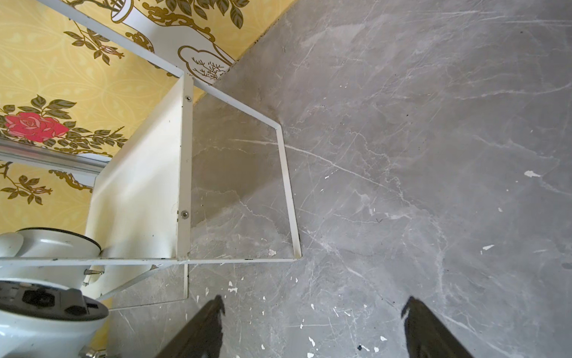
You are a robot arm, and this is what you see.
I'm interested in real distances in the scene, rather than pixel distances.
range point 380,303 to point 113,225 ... 35.2 cm
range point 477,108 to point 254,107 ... 36.6 cm
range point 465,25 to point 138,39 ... 60.5 cm
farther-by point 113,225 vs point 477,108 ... 13.2 cm
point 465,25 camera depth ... 25.7 cm
